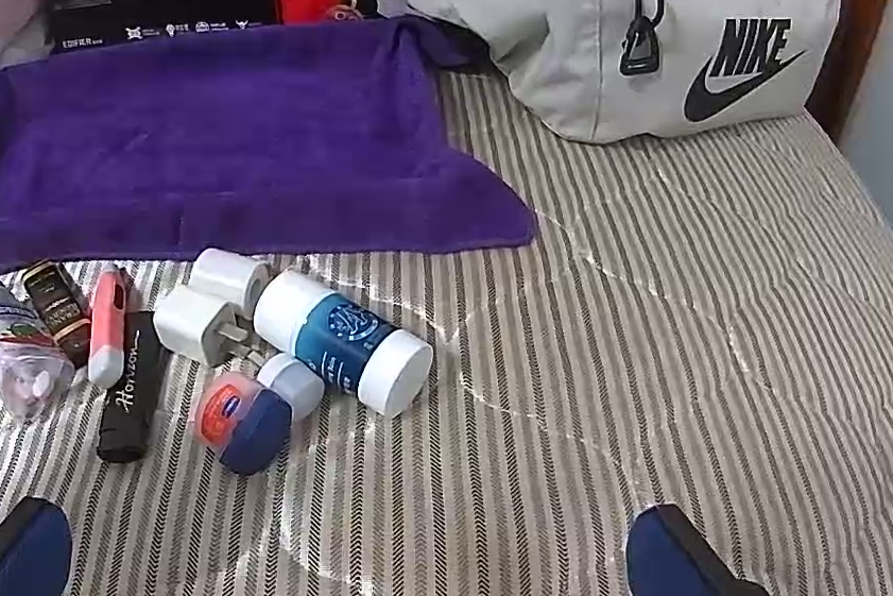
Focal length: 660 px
the blue label at 339,336 depth from viewpoint (centimetres) = 27.0
the grey Nike bag depth from viewpoint (centimetres) = 33.1
the purple towel at 262,139 depth from viewpoint (centimetres) = 41.3
